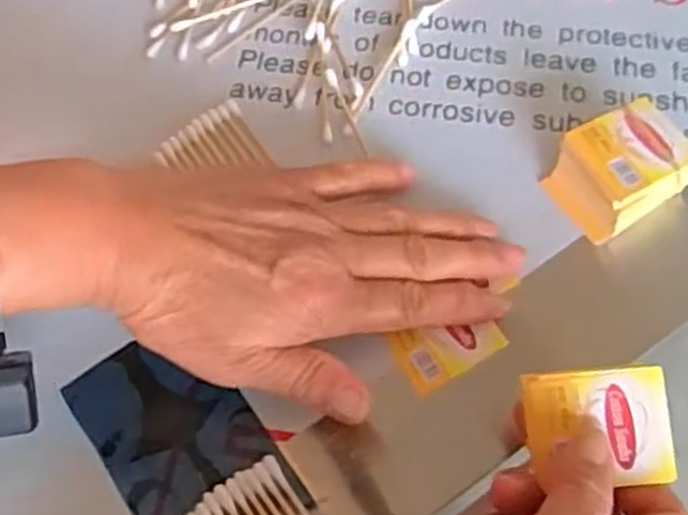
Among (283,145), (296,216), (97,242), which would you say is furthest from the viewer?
(283,145)

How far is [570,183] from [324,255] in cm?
11.8

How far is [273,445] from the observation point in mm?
343

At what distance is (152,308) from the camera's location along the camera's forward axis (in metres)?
0.308

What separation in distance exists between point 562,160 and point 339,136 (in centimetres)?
10.3

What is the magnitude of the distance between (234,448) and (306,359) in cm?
5.1

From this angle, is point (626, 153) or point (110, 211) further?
point (626, 153)

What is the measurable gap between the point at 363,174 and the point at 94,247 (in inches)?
4.85

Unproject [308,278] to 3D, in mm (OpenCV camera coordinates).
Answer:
(-13, 8, 323)

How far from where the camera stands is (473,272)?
1.168ft

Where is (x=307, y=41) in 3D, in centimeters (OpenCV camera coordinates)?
(-1.8, -10.9, 43.2)

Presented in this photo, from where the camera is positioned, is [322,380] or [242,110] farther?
[242,110]

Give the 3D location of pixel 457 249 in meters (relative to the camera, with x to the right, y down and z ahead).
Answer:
(0.047, -0.003, 0.355)

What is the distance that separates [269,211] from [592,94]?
0.177 meters

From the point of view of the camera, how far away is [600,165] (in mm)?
361

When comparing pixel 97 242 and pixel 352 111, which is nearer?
pixel 97 242

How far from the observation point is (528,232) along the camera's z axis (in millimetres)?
379

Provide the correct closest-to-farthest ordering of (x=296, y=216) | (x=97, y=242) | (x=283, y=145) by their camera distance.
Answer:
(x=97, y=242) < (x=296, y=216) < (x=283, y=145)

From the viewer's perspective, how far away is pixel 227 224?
325mm

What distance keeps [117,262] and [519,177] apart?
0.186m

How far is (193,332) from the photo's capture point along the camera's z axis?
1.017 ft

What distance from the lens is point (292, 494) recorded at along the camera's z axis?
0.330 meters

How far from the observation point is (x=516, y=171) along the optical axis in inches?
15.44
